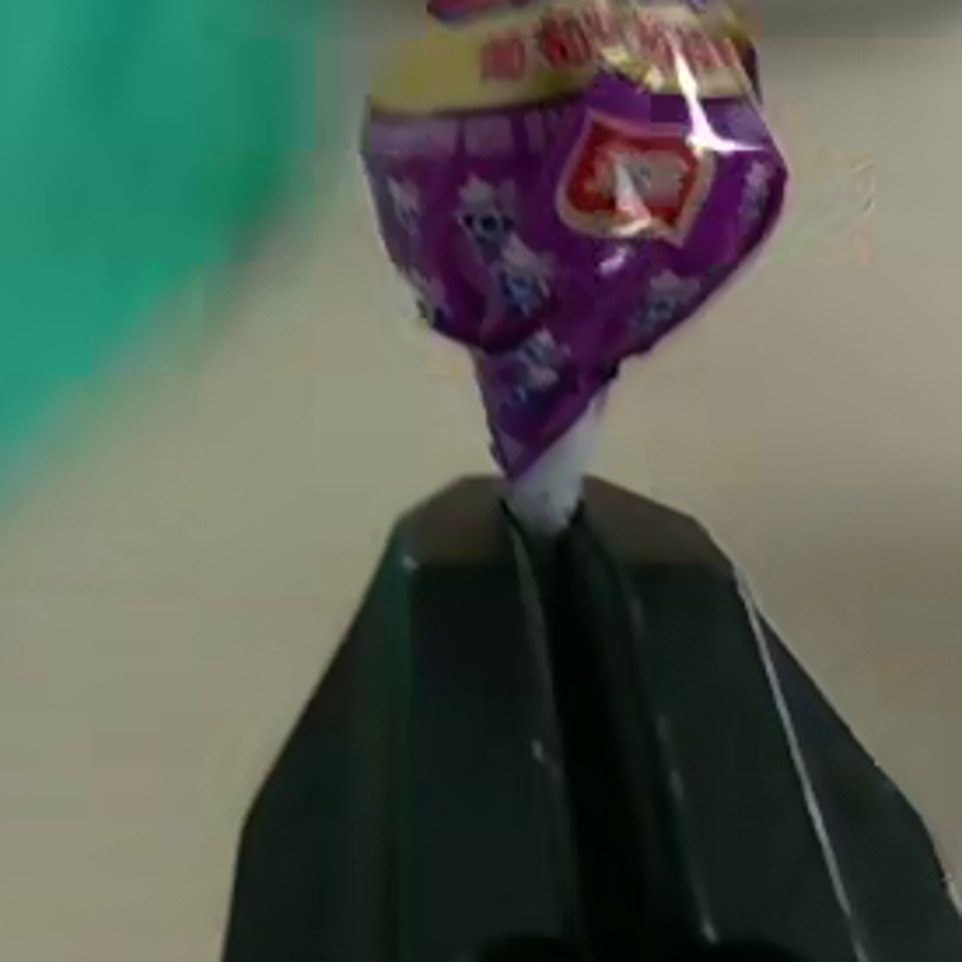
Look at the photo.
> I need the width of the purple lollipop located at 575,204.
0.03 m.
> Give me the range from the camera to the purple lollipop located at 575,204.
0.08 m.
